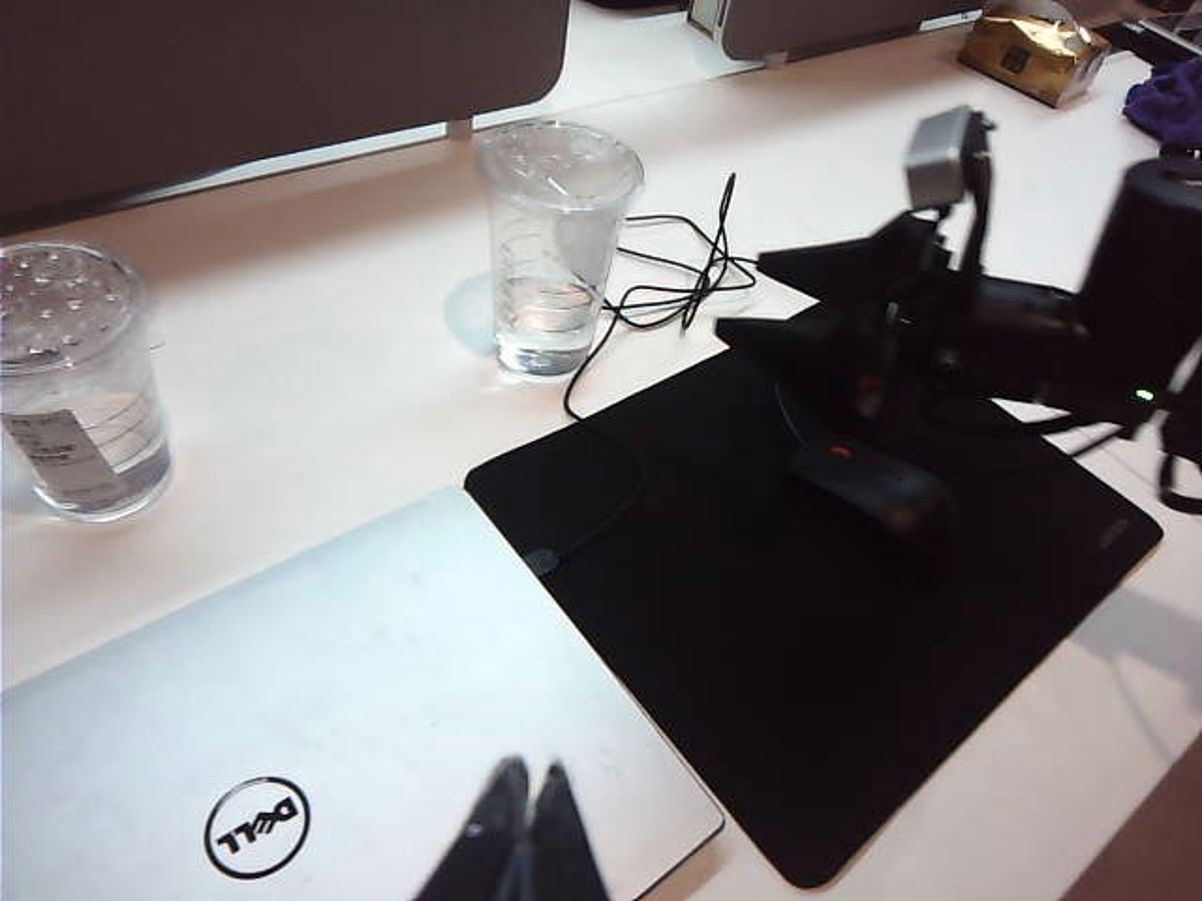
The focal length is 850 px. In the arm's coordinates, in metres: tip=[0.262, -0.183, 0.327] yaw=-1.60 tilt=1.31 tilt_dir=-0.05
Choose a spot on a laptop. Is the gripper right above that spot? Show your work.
Laptop: at (322, 714)
Going straight down, the gripper lands: below the picture
Offset right in the picture ≈ -0.098 m
Offset up in the picture ≈ 0.152 m
Picture right, in the arm's axes = (cos(yaw), sin(yaw)) = (cos(-1.60), sin(-1.60)) = (-0.029, -1.000)
Picture up, in the arm's axes = (-sin(yaw), cos(yaw)) = (1.000, -0.029)
Move = offset right × picture right + offset up × picture up = -0.098 × (-0.029, -1.000) + 0.152 × (1.000, -0.029) = (0.155, 0.094) m
New position = tip + move = (0.262, -0.183) + (0.155, 0.094) = (0.417, -0.089) m
Distance to move = √(0.155² + 0.094²) = 0.181 m
Lined up (within 0.02 m)? 0.181 ≥ 0.02, so no
